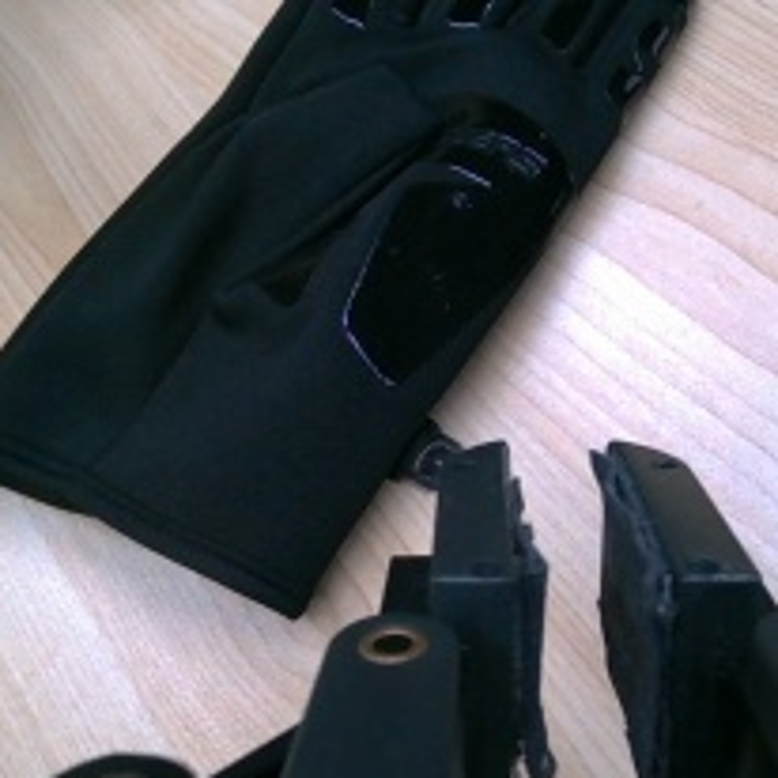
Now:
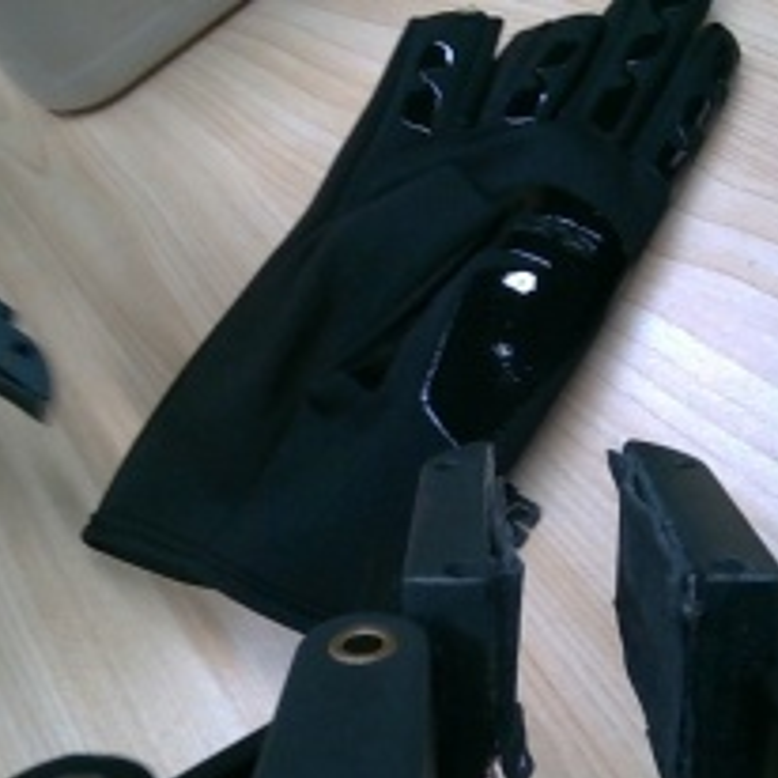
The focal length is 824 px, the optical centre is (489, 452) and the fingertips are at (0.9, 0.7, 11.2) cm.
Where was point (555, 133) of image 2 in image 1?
[502, 42]
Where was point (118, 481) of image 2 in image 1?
out of view
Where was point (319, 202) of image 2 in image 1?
[233, 91]
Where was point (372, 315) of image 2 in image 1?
[289, 223]
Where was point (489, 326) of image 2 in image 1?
[420, 247]
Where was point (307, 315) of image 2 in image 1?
[215, 217]
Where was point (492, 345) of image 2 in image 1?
[423, 268]
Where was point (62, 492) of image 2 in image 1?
out of view
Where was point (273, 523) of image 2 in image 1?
[166, 446]
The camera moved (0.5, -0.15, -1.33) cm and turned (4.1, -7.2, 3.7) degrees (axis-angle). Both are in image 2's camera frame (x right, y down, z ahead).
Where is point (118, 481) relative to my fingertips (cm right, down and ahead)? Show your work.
Match in image 1: out of view, so can't triangulate
Estimated depth ≈ 19.7 cm
Right of the camera = (x - centre x) × depth / focal length = (118 - 489) × 19.7 / 824 = -8.9 cm
Down from the camera = (y - centre y) × depth / focal length = (481 - 452) × 19.7 / 824 = 0.7 cm
From the fingertips = (right, down, depth) - fingertips = (-8.9, 0.7, 19.7) - (0.9, 0.7, 11.2) = (-9.8, 0.0, 8.5) cm
Between the fingers? no
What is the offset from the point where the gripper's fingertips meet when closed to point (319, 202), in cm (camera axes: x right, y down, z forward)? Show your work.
Match in image 1: (233, 91)
Lens distortion: small
Corrected for the turn = (233, 91) rotated by (-4.1, 7.2, -3.7) degrees = (329, 182)
Parallax in y = 182 - 202 = -20 px
Pixels from centre = 182 - 452 = -270 px
Depth = (focal length × move down - pixels from centre × move ahead) / parallax = (824 × (-0.15) - (-270) × (-1.33)) / (-20) = (-123.6 - 359.1) / (-20) = -482.7 / (-20) = 24.1 cm
Right of the camera = (x - centre x) × depth / focal length = (319 - 489) × 24.1 / 824 = -5.0 cm
Down from the camera = (y - centre y) × depth / focal length = (202 - 452) × 24.1 / 824 = -7.3 cm
From the fingertips = (right, down, depth) - fingertips = (-5.0, -7.3, 24.1) - (0.9, 0.7, 11.2) = (-5.9, -8.0, 12.9) cm
Between the fingers? no
